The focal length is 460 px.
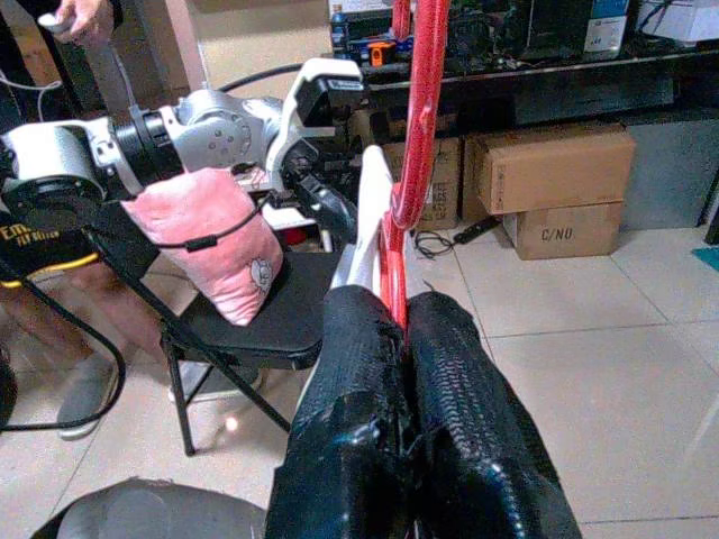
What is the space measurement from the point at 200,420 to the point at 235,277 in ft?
1.603

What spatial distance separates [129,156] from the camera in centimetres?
37.3

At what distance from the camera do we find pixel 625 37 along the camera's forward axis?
54.05 inches

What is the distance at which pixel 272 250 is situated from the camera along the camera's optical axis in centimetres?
102.1

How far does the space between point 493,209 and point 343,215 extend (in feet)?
4.199

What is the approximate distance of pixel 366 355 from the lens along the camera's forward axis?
2.70 inches

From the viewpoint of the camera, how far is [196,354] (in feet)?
3.159

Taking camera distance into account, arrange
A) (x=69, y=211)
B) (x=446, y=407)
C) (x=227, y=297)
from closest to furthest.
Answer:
(x=446, y=407) → (x=69, y=211) → (x=227, y=297)

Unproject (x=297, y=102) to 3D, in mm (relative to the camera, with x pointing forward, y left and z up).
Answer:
(372, 51, 134)

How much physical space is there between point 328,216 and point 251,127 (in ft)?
0.373

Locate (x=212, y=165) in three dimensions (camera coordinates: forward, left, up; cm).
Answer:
(40.6, 13.2, 9.0)

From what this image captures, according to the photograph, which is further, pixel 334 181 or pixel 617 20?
pixel 617 20

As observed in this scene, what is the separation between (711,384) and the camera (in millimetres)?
1056

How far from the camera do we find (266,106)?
15.85 inches

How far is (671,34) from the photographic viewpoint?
50.61 inches

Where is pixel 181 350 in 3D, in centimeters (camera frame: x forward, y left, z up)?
(97.7, 38.5, -18.5)

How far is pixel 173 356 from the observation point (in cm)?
98.1

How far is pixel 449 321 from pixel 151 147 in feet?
1.200

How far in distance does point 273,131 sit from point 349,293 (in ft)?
1.107

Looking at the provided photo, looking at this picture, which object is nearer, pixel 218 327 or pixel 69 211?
pixel 69 211

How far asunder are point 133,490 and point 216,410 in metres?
0.864

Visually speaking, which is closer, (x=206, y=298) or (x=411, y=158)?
(x=411, y=158)

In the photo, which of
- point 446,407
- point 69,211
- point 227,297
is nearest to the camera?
point 446,407
